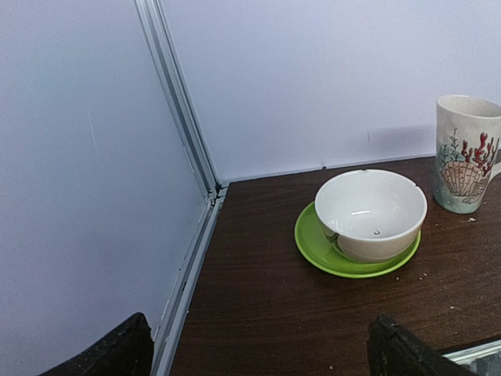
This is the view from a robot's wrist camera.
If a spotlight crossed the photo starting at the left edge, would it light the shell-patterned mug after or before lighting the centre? After.
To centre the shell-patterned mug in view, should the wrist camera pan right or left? Right.
